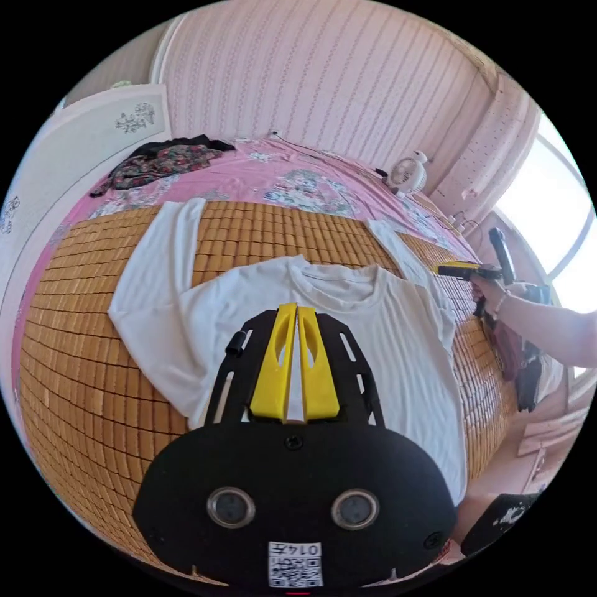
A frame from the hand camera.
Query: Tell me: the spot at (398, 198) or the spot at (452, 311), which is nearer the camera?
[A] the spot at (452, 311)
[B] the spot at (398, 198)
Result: [A]
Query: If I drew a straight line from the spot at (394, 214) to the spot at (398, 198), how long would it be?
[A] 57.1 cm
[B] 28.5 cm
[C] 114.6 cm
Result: [B]
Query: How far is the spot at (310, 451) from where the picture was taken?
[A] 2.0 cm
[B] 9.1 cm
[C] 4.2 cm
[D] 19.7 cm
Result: [C]
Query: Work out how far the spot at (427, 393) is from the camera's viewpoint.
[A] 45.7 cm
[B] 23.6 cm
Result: [B]
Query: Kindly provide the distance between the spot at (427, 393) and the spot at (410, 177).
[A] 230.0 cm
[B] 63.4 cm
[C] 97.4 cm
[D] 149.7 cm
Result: [C]
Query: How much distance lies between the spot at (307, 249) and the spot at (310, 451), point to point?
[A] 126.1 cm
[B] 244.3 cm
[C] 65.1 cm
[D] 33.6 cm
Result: [D]
